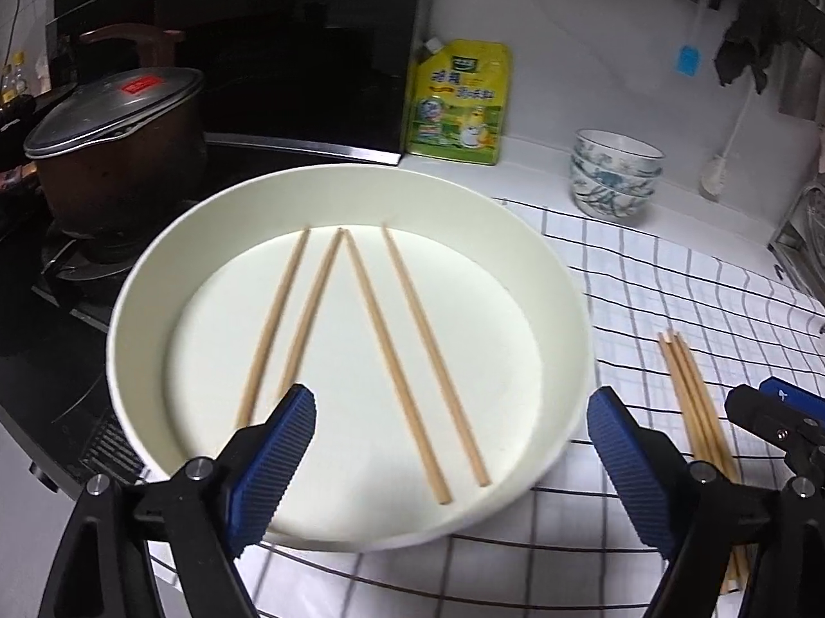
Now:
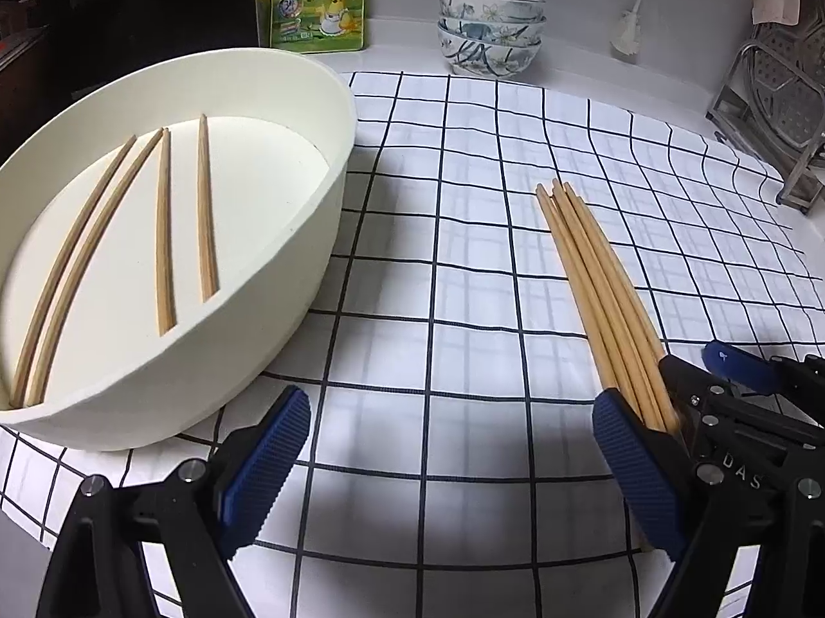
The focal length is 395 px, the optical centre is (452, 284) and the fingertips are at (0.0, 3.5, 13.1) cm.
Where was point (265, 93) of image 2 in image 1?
[455, 224]
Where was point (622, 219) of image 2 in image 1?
[712, 361]
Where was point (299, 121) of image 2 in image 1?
[489, 260]
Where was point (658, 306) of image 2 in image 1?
[734, 432]
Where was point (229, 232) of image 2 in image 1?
[454, 363]
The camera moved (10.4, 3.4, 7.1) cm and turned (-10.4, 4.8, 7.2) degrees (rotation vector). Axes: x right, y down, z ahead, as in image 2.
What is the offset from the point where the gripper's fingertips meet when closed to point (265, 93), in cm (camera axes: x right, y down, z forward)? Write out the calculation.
In image 1: (455, 224)
Lens distortion: too large to triangulate
Depth ≈ 24.3 cm
Right of the camera ≈ -13.8 cm
Down from the camera ≈ -14.2 cm
From the fingertips = (right, down, depth) − fingertips = (-13.8, -14.2, 24.3) − (0.0, 3.5, 13.1) = (-13.8, -17.7, 11.2) cm
Between the fingers? no
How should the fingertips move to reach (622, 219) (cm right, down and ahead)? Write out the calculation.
In image 1: (712, 361)
Lens distortion: too large to triangulate
Depth ≈ 28.0 cm
Right of the camera ≈ 13.1 cm
Down from the camera ≈ -5.0 cm
From the fingertips = (right, down, depth) − fingertips = (13.1, -5.0, 28.0) − (0.0, 3.5, 13.1) = (13.1, -8.5, 14.9) cm
Between the fingers? no
